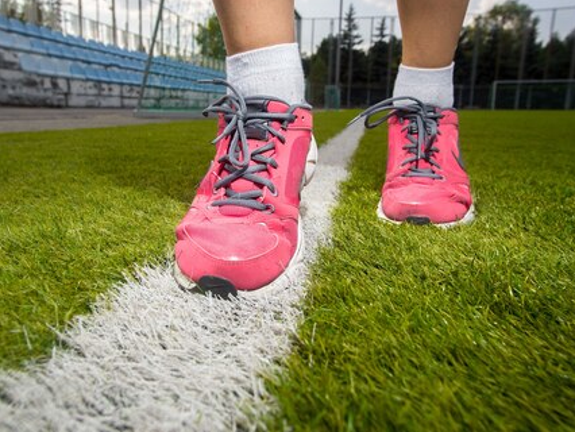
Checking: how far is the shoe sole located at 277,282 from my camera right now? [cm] 39.6 centimeters
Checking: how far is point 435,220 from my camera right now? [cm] 53.4 centimeters
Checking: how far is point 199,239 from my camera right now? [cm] 40.2 centimeters
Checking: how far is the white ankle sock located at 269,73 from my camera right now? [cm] 50.2 centimeters
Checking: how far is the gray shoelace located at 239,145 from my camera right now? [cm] 48.2 centimeters
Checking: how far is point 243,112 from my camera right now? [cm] 49.1 centimeters
